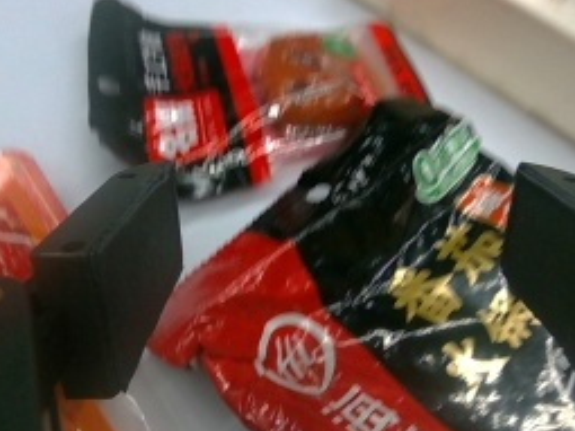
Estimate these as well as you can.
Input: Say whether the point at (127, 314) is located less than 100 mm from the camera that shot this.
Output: yep
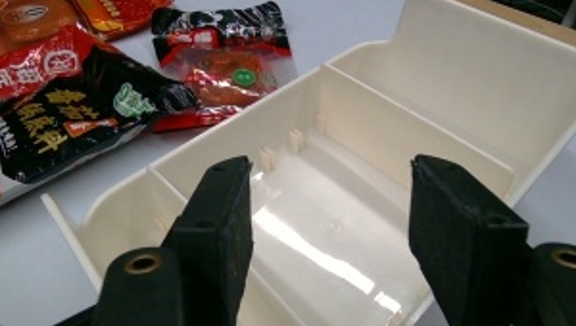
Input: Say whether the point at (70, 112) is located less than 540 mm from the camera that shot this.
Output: yep
